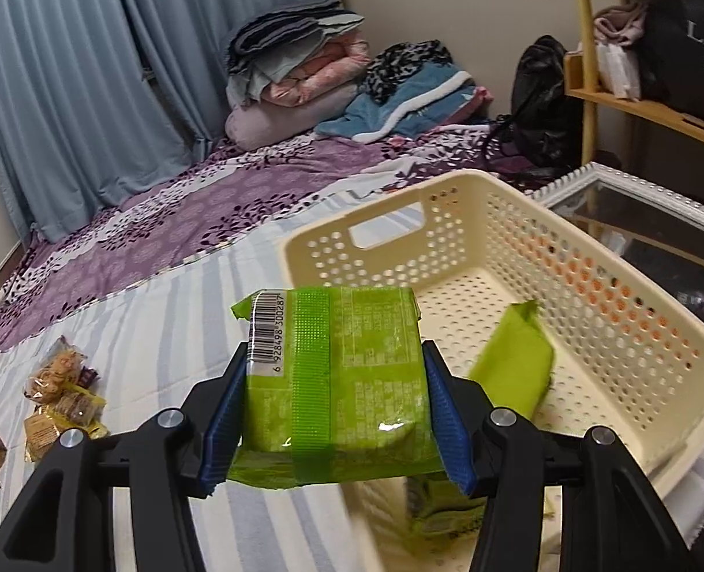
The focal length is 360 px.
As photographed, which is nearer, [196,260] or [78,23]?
[196,260]

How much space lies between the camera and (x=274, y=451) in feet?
0.297

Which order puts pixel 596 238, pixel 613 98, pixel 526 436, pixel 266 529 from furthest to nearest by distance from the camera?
pixel 613 98 > pixel 596 238 > pixel 266 529 > pixel 526 436

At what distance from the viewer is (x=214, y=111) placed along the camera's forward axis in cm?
142.1

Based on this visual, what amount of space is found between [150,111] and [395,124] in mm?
1023

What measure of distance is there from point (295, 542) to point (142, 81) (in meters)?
1.578

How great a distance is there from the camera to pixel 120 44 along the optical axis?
97.7 centimetres

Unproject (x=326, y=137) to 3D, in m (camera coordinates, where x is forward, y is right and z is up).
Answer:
(1.200, -0.090, 0.533)

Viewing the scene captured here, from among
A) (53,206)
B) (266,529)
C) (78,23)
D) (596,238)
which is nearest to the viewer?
(266,529)

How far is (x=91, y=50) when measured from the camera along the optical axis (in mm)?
936

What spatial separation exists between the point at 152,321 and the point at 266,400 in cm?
44.1

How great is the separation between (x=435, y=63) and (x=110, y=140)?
1.390 m

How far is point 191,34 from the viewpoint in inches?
45.78

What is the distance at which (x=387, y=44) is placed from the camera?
1.305 meters

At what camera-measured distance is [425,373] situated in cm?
10.6

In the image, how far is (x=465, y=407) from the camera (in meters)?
0.084

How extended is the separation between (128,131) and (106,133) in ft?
0.370

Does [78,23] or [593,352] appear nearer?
[593,352]

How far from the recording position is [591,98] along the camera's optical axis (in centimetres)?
44.3

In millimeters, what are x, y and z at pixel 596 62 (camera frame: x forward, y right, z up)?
(409, 432, 371)

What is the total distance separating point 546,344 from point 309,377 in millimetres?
139

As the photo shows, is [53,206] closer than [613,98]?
No

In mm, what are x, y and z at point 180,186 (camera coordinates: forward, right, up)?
(1230, -669, 379)
